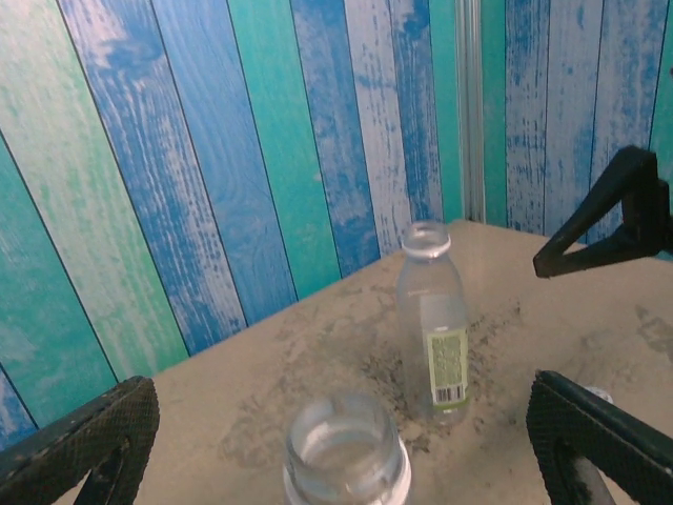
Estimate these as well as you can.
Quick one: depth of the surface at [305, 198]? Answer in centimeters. Approximately 66.1 cm.
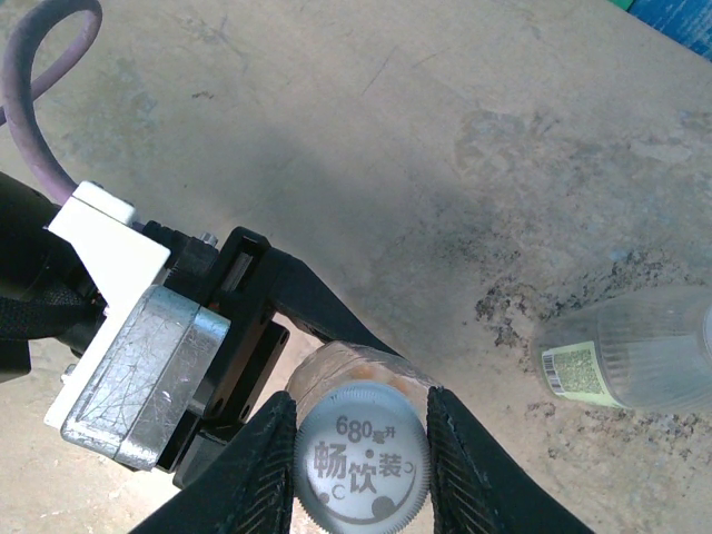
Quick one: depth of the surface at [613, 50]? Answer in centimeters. Approximately 40.8 cm.
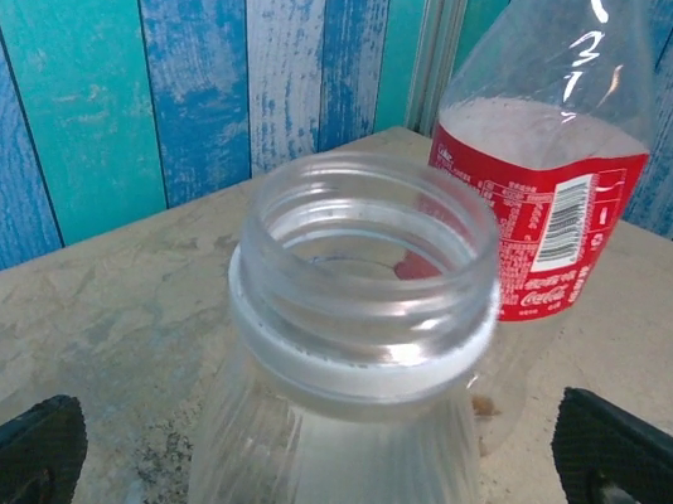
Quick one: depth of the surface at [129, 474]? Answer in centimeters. Approximately 23.4 cm.
